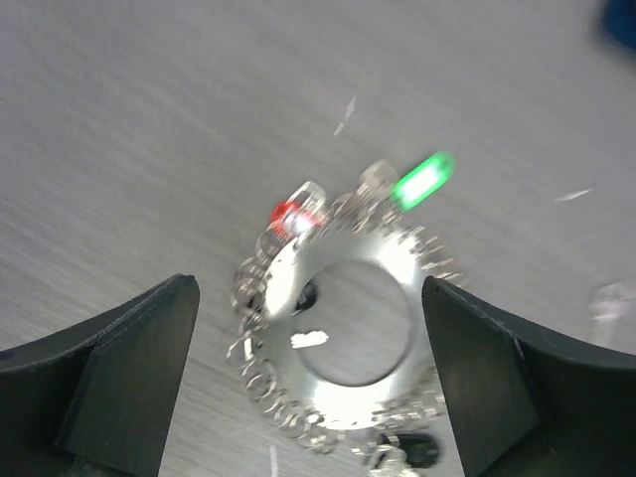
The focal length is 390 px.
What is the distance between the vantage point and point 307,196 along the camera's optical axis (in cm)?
26.1

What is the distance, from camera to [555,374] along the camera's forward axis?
0.231 ft

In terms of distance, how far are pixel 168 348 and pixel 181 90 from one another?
0.624 ft

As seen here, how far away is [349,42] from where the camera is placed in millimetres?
275

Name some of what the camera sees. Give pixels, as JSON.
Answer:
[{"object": "ring", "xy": [347, 402]}]

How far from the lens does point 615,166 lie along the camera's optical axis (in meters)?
0.308

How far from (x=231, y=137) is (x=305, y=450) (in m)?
0.209

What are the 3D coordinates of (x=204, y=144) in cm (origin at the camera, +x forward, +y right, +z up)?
(25.2, -7.4, 6.2)

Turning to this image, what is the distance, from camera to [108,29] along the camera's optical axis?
0.246 meters

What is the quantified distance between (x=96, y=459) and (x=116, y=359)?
0.81 inches

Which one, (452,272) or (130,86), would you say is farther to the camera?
(452,272)

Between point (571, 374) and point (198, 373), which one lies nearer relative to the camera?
point (571, 374)

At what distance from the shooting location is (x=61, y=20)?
9.49 inches

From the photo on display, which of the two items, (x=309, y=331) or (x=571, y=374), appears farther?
(x=309, y=331)

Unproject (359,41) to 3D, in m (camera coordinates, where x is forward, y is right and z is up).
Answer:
(0.276, 0.029, 0.142)

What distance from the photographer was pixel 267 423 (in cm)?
24.7

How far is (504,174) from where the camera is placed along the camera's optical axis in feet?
0.951

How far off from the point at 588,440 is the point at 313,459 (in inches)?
8.77
